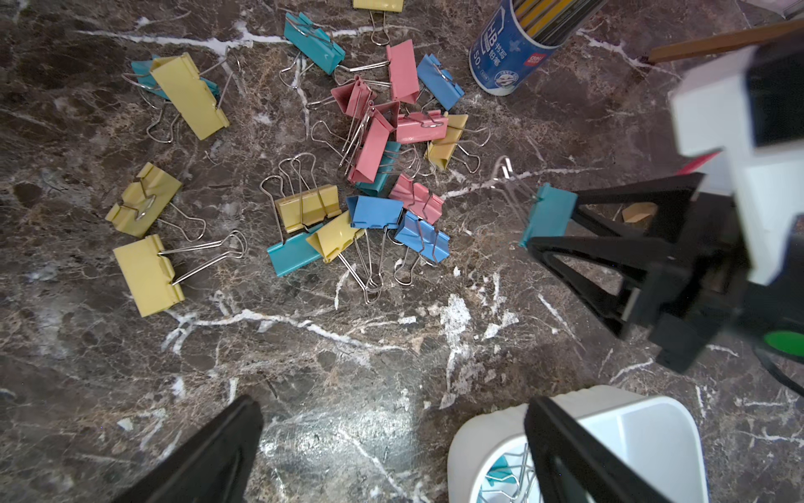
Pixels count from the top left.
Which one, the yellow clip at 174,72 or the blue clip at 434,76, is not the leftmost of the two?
The blue clip

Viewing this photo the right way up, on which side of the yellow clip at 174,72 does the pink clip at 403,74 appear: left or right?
Right

